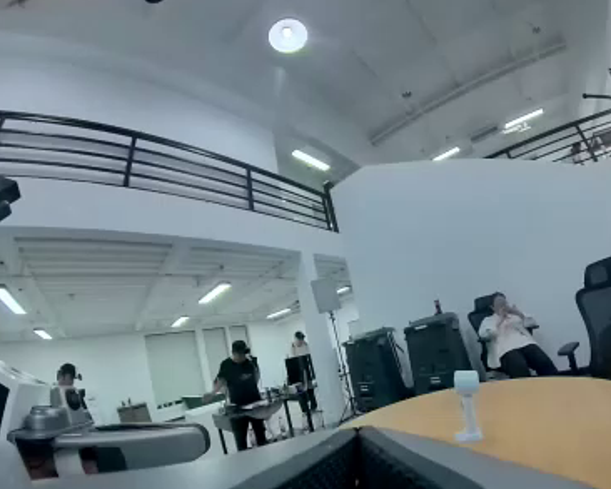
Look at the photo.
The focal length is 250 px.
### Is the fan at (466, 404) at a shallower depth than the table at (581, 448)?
nope

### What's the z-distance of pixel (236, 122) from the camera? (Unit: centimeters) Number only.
369.4

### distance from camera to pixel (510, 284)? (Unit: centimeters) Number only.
204.1

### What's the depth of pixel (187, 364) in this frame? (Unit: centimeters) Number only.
596.8

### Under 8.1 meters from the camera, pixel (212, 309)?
yep

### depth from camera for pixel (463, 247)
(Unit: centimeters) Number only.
247.8

